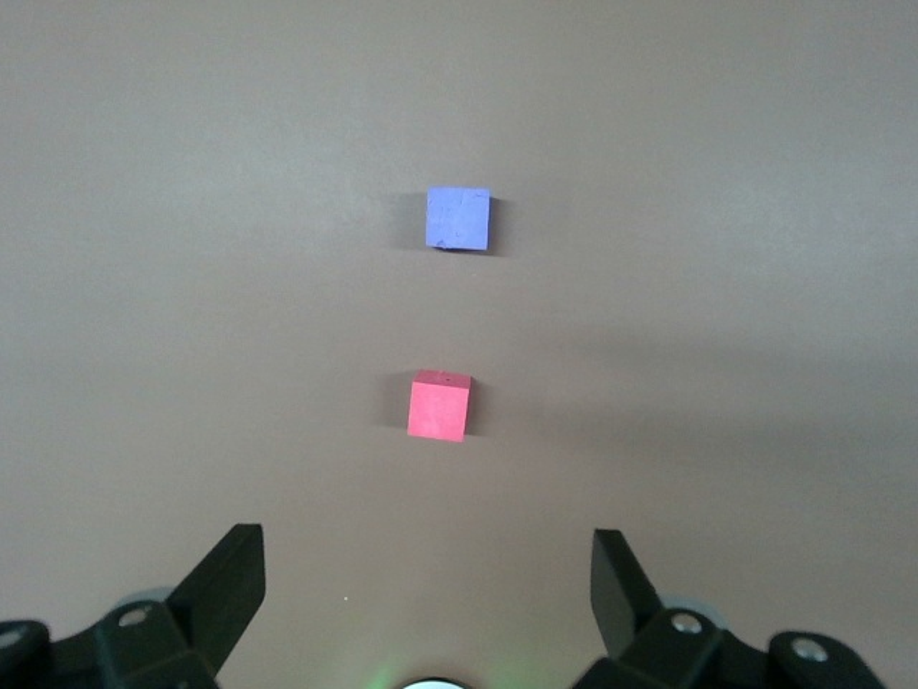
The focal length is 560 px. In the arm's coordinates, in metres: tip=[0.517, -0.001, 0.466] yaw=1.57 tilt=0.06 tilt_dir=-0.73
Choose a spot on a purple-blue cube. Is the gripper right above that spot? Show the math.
Purple-blue cube: at (456, 218)
Spot straight below the gripper: (470, 350)
Gap right in the image: about -0.010 m
Gap up in the image: about 0.141 m
Image right, in the arm's axes = (cos(yaw), sin(yaw)) = (cos(1.57), sin(1.57)) = (0.001, 1.000)
Image up, in the arm's axes = (-sin(yaw), cos(yaw)) = (-1.000, 0.001)
Move = gap right * image right + gap up * image up = -0.010 * (0.001, 1.000) + 0.141 * (-1.000, 0.001) = (-0.141, -0.010) m
Target = tip + move = (0.517, -0.001) + (-0.141, -0.010) = (0.376, -0.011) m
Length of the move = sqrt((-0.141)^2 + (-0.010)^2) = 0.141 m
Lined up (within 0.02 m)? 0.141 >= 0.02, so no
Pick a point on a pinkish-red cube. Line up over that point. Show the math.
Pinkish-red cube: at (438, 406)
Spot straight below the gripper: (470, 350)
Gap right in the image: about -0.033 m
Gap up in the image: about -0.052 m
Image right, in the arm's axes = (cos(yaw), sin(yaw)) = (cos(1.57), sin(1.57)) = (0.001, 1.000)
Image up, in the arm's axes = (-sin(yaw), cos(yaw)) = (-1.000, 0.001)
Move = gap right * image right + gap up * image up = -0.033 * (0.001, 1.000) + (-0.052) * (-1.000, 0.001) = (0.052, -0.033) m
Target = tip + move = (0.517, -0.001) + (0.052, -0.033) = (0.569, -0.034) m
Length of the move = sqrt(0.052^2 + (-0.033)^2) = 0.062 m
Already lined up (within 0.02 m)? 0.062 >= 0.02, so no
